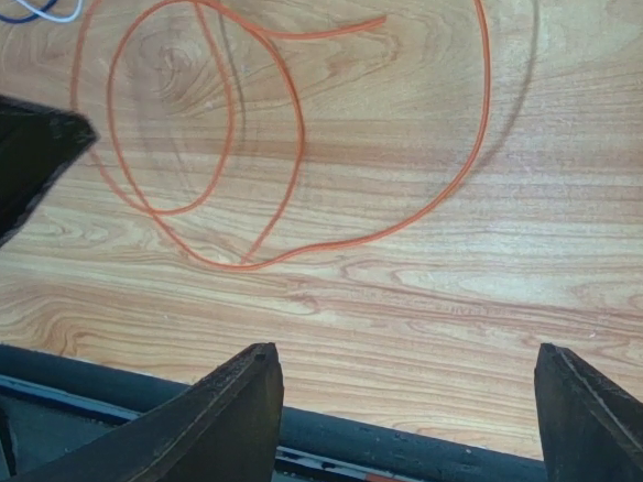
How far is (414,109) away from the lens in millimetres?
270

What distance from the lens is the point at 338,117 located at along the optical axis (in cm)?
29.0

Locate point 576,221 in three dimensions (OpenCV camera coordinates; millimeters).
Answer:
(91, -7, 246)

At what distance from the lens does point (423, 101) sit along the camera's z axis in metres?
0.267

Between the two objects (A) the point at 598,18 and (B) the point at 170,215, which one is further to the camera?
(B) the point at 170,215

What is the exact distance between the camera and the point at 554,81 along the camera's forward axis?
0.781 feet

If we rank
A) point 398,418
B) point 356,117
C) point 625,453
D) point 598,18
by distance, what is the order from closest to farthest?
point 625,453 < point 598,18 < point 356,117 < point 398,418

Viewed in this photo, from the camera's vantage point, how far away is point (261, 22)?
0.298 meters

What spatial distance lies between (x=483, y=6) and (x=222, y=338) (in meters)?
0.205

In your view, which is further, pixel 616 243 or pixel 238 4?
pixel 238 4

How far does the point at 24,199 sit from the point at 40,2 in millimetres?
132

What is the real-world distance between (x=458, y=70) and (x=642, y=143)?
7.0 centimetres

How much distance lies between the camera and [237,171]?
32.7 centimetres

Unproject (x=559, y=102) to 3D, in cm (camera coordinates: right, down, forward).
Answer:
(8.2, -4.8, 23.8)

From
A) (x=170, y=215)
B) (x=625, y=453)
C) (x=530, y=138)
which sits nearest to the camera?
(x=625, y=453)

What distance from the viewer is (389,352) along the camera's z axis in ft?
1.011

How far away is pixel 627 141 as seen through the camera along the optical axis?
229mm

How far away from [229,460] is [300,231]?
211 millimetres

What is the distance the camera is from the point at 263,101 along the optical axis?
1.013ft

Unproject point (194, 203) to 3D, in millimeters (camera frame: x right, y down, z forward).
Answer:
(-59, -18, 347)

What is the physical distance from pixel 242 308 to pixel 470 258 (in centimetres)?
12.5

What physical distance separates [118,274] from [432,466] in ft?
0.633

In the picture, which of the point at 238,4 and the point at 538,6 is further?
the point at 238,4
